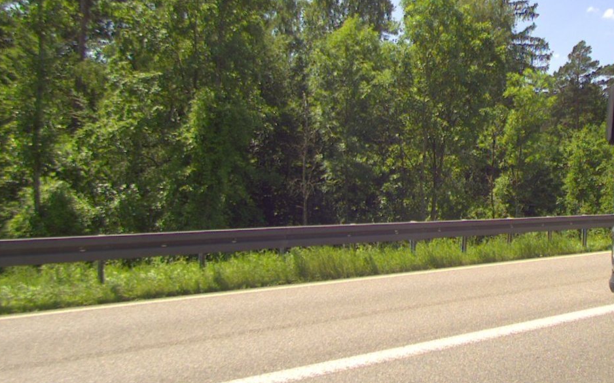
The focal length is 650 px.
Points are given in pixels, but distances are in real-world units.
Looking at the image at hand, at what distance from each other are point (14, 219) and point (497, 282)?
44.7 feet

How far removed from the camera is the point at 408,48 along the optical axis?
24863mm

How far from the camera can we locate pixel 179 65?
24.4m

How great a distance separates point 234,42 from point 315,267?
11.5 metres

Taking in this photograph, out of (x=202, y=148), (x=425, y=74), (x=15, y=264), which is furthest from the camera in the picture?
(x=425, y=74)

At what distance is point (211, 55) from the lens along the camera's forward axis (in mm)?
20123

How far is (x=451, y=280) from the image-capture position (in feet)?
31.7

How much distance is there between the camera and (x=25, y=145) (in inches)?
721

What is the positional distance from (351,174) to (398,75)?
14.5 feet

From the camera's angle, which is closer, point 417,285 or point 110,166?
point 417,285

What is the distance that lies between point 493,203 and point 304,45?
11938mm

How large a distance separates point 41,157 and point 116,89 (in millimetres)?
4482

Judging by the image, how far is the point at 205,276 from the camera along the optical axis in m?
9.43

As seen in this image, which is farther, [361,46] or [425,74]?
[361,46]

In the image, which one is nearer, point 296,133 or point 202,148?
point 202,148

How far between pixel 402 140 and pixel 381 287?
18.5 meters

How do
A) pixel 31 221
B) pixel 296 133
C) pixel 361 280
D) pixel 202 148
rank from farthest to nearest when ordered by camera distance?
pixel 296 133 → pixel 202 148 → pixel 31 221 → pixel 361 280

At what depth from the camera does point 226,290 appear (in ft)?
29.6

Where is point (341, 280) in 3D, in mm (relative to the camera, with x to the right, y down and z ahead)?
(537, 1280, 9774)

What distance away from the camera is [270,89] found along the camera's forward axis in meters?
33.1

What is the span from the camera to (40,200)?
18672 millimetres

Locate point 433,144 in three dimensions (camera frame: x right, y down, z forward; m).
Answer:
(5.43, -1.98, 27.53)

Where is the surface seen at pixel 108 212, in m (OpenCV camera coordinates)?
(-5.72, 0.57, 20.38)
